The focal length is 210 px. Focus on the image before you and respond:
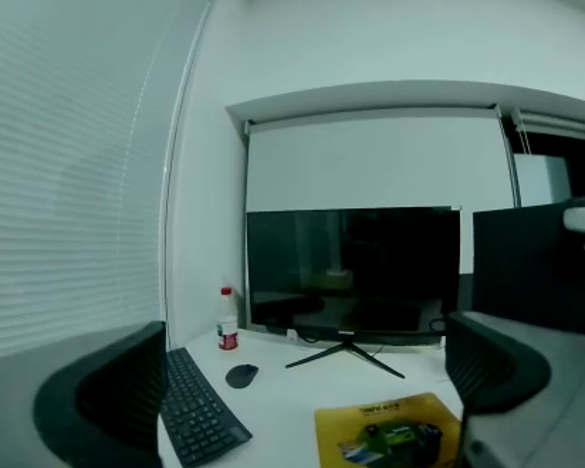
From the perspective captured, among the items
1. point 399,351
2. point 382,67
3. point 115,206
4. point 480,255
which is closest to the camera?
point 480,255

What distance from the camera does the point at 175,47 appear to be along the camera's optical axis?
1.975ft

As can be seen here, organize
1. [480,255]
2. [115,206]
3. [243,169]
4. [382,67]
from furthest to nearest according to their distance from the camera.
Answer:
1. [243,169]
2. [382,67]
3. [115,206]
4. [480,255]

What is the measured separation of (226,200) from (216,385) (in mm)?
724

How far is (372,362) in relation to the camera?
0.565m

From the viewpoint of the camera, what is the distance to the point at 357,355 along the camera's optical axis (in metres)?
0.616

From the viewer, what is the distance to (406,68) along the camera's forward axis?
2.207ft

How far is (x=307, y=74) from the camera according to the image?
31.57 inches

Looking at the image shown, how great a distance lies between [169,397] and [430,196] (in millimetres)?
1073

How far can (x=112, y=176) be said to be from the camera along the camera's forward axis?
491 millimetres

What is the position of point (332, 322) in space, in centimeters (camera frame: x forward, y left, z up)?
(58.8, -11.4, -25.6)

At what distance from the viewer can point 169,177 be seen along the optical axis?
67.7 centimetres

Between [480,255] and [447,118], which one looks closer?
[480,255]

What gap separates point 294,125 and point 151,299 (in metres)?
0.947

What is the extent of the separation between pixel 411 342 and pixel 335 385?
1.032ft

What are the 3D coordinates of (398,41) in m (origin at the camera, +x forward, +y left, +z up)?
(0.683, -0.466, 0.861)

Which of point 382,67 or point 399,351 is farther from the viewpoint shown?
point 382,67

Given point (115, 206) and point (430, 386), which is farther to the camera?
point (115, 206)

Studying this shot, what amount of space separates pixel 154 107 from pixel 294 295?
2.511ft

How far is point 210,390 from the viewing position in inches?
16.76

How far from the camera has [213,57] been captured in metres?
0.788

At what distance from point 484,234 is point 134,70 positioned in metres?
1.061

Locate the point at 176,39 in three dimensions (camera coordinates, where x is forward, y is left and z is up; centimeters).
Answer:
(59.5, 46.6, 75.0)
